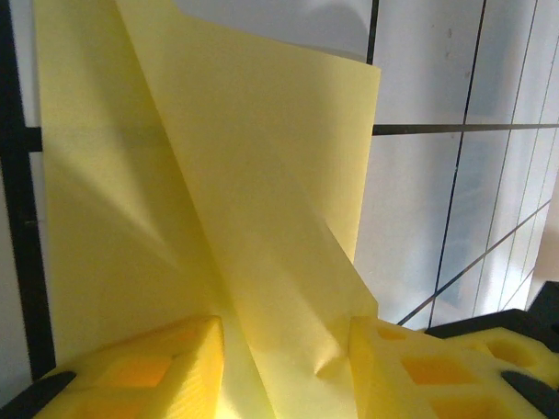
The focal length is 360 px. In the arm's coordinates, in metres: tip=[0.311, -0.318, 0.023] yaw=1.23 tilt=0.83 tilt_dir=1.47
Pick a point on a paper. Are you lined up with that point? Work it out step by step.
Paper: at (215, 161)
Going straight down, the gripper lands at: (284, 332)
Offset right in the picture: about -0.013 m
Offset up in the picture: about 0.045 m
Picture right, in the arm's axes = (cos(yaw), sin(yaw)) = (cos(1.23), sin(1.23)) = (0.334, 0.942)
Picture up, in the arm's axes = (-sin(yaw), cos(yaw)) = (-0.942, 0.334)
Move = offset right * picture right + offset up * picture up = -0.013 * (0.334, 0.942) + 0.045 * (-0.942, 0.334) = (-0.047, 0.003) m
Goal = tip + move = (0.311, -0.318) + (-0.047, 0.003) = (0.264, -0.315) m
Distance to move = sqrt((-0.047)^2 + 0.003^2) = 0.047 m
Lined up (within 0.02 m)? 0.047 >= 0.02, so no
